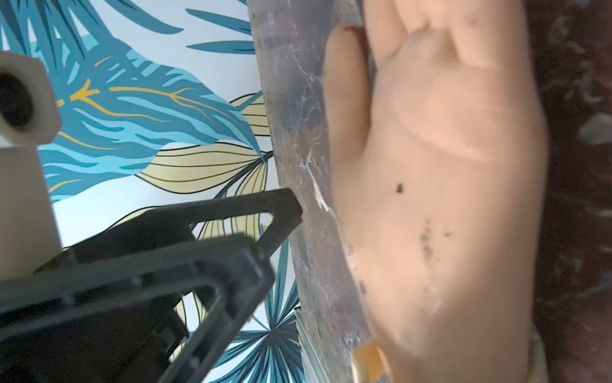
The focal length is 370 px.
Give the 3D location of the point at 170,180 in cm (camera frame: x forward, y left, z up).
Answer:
(59.7, 20.3, 1.4)

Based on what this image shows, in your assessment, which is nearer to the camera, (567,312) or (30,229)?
(567,312)

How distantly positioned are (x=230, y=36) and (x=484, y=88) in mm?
563

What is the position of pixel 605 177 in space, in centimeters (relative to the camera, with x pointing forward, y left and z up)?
(7.8, -7.1, 0.3)

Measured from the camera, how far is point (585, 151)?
8.2cm

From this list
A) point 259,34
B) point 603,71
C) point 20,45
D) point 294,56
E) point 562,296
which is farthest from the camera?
point 20,45

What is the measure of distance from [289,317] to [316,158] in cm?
43.2

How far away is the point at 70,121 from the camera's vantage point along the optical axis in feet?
1.820

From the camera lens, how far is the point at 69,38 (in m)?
0.541

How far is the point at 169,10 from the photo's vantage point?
0.563 m

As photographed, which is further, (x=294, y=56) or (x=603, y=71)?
(x=294, y=56)

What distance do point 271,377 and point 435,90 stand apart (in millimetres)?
707

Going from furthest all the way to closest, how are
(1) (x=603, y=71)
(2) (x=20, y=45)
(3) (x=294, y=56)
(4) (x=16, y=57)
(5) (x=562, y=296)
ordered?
(2) (x=20, y=45)
(3) (x=294, y=56)
(4) (x=16, y=57)
(5) (x=562, y=296)
(1) (x=603, y=71)

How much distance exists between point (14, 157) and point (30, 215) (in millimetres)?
22

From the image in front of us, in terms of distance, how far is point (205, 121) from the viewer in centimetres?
59.5

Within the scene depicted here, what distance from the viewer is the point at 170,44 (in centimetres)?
56.9

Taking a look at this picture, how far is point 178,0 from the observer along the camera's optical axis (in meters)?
0.564

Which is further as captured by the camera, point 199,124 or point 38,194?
point 199,124

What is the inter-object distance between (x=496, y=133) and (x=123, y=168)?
1.923ft

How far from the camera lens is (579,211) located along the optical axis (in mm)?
86

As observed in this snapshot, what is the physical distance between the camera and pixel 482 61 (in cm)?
8.0

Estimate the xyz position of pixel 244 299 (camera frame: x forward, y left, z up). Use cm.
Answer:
(10.5, 1.6, -2.8)

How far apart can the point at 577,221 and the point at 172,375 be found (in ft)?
0.376
